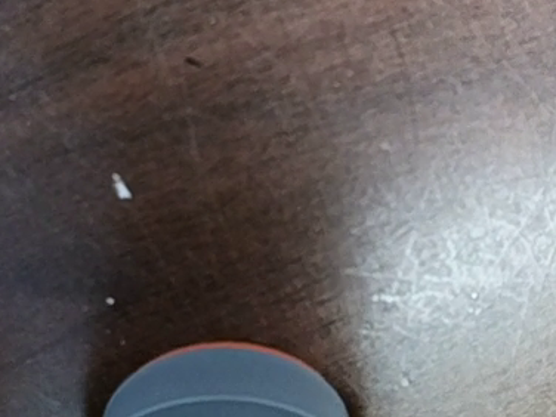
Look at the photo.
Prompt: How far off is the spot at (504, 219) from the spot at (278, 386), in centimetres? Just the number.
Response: 5.2

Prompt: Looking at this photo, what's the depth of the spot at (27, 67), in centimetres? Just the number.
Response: 7.4

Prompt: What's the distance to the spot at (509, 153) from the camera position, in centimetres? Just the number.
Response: 8.6

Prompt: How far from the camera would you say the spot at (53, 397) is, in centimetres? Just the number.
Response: 9.1

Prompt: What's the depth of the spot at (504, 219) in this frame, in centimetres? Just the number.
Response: 8.9

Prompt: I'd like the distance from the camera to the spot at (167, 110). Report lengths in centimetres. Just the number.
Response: 7.8

